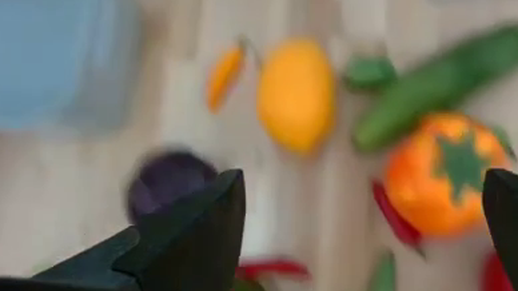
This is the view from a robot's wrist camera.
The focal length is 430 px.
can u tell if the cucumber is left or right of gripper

Right

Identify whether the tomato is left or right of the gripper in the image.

Right

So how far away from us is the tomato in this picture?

26.4 cm

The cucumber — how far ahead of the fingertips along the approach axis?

20.0 cm

